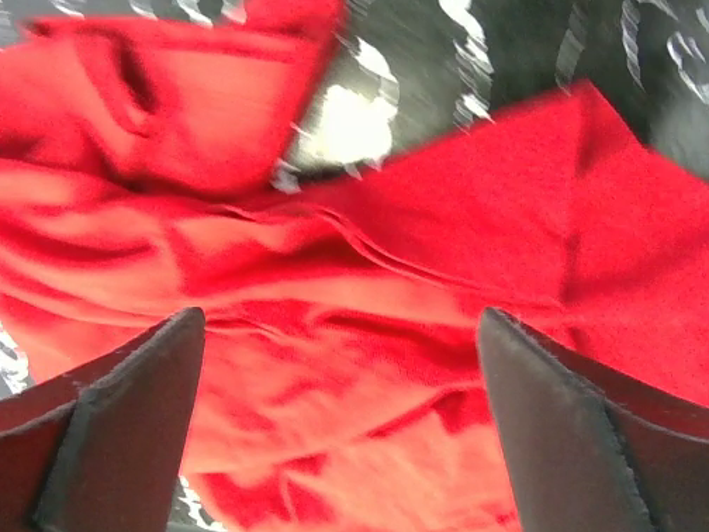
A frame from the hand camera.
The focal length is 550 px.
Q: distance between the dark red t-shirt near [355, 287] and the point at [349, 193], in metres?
approx. 0.038 metres
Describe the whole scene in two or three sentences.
A bright red piece of fabric, possibly a garment, lies across a dark, shiny surface with white markings. Two dark gripper fingers reach in from the lower left and lower right. A bright patch of reflected light shows on the dark surface near the top.
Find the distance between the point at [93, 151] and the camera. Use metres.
approx. 0.256 metres
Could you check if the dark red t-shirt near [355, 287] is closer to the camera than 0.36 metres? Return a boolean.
true
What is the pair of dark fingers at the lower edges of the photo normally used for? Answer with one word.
Gripping
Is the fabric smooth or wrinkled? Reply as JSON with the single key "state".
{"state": "wrinkled"}
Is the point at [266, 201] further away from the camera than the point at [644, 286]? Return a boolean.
true
